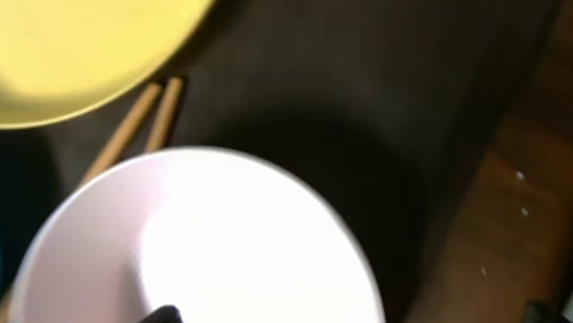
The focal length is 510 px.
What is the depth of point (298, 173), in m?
0.197
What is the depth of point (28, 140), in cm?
20.9
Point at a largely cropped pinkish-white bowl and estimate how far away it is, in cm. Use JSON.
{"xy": [196, 230], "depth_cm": 19.1}
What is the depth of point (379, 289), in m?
0.193
